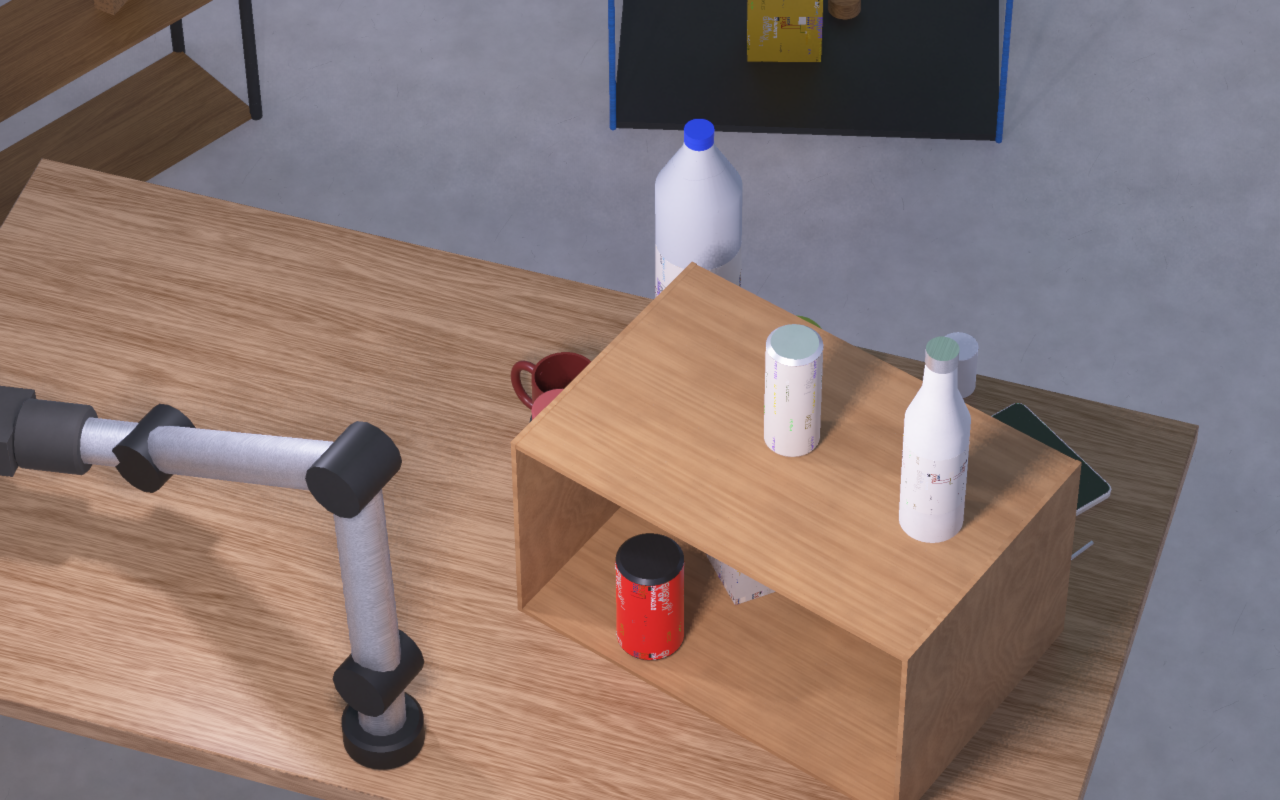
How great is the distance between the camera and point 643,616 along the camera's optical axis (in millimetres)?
4104

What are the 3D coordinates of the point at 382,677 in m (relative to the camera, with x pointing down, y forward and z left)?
(0.260, 3.988, 0.241)

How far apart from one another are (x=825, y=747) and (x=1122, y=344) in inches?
59.10

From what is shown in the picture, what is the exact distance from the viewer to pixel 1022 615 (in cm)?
406.1

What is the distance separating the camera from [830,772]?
13.334 ft

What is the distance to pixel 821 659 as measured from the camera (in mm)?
4157

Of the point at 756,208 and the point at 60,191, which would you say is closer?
the point at 60,191

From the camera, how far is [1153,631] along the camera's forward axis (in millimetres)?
5141

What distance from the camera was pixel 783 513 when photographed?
13.006 ft

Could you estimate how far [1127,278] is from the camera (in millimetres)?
5540

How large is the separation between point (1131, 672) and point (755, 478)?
1231mm

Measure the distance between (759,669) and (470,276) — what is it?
0.616 m

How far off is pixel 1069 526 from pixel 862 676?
258mm

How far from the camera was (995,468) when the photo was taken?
400.0cm

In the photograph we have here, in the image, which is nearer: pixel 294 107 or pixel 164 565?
pixel 164 565

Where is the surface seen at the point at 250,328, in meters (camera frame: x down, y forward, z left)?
(-0.075, 4.470, 0.409)

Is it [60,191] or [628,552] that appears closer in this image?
[628,552]
